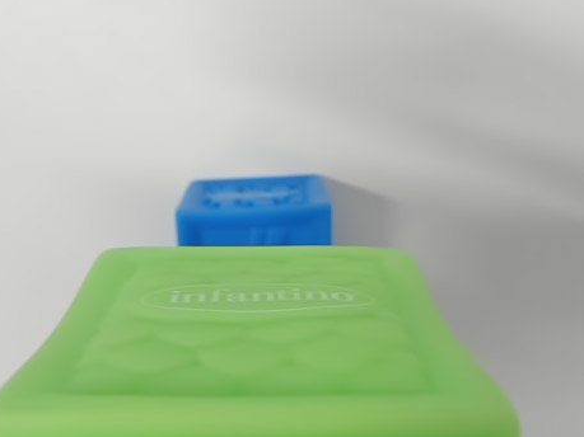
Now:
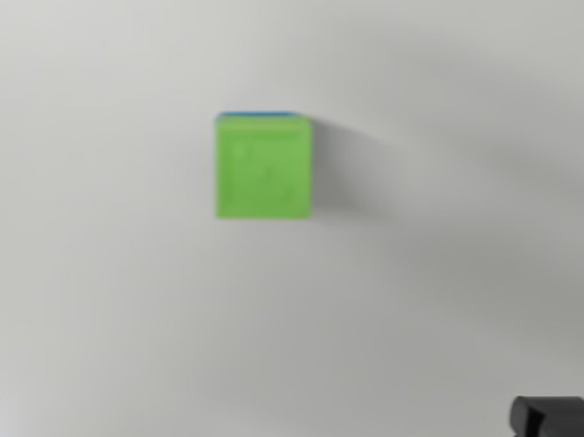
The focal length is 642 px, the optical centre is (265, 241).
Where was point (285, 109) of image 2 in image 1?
[304, 172]
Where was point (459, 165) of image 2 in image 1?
out of view
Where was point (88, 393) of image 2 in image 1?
out of view
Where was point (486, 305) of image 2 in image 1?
out of view
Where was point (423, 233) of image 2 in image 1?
[542, 365]
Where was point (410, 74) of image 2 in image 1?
[522, 103]
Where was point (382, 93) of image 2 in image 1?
[473, 138]
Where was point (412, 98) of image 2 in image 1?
[527, 145]
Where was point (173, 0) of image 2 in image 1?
out of view
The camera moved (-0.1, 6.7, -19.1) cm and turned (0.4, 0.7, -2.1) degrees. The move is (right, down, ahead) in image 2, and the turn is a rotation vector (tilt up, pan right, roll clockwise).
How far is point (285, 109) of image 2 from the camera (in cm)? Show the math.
In image 1: (304, 172)
Lens distortion: small
With the camera's turn undone = (304, 172) rotated by (-0.4, -0.7, 2.1) degrees = (299, 178)
Shift in y = 178 - 109 = 69 px
Pixels from centre = 178 - 241 = -63 px
Depth = (focal length * move down - pixels from centre * move ahead) / shift = (642 * 6.7 - (-63) * (-19.1)) / 69 = (4301.4 - 1203.3) / 69 = 3098.1 / 69 = 44.9 cm
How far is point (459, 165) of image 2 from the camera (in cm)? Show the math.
In image 1: out of view, so can't triangulate
Depth ~ 46.2 cm
